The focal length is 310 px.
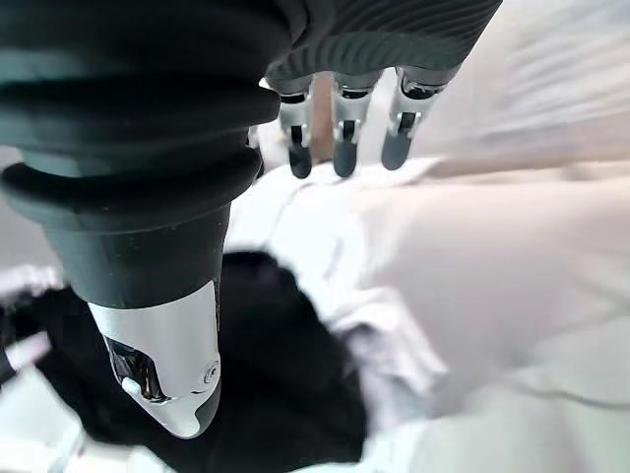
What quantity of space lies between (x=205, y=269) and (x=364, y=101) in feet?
0.331

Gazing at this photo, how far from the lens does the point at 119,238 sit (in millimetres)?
64

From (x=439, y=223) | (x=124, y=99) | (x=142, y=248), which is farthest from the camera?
(x=439, y=223)

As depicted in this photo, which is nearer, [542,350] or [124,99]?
[124,99]

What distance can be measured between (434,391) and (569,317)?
5.02 inches

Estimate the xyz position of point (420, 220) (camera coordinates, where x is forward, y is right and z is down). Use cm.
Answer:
(41.1, 15.7, -4.1)

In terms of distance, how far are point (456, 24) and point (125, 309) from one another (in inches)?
4.28

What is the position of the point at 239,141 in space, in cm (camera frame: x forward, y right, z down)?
(6.9, -1.4, -2.4)

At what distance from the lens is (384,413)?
32.0 centimetres

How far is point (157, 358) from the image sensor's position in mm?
95

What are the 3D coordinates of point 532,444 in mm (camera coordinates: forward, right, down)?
(245, 183, 154)

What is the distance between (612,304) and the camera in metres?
0.233

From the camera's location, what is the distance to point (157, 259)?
0.234ft

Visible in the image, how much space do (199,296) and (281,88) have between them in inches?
2.79

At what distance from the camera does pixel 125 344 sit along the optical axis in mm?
90

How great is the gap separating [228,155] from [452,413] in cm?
31.0

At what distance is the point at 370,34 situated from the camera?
0.242ft

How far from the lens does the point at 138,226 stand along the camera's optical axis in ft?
0.191

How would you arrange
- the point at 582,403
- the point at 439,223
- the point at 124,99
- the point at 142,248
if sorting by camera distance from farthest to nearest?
the point at 439,223
the point at 582,403
the point at 142,248
the point at 124,99

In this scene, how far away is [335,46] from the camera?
77mm

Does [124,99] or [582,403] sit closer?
[124,99]

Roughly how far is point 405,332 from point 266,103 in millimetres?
323
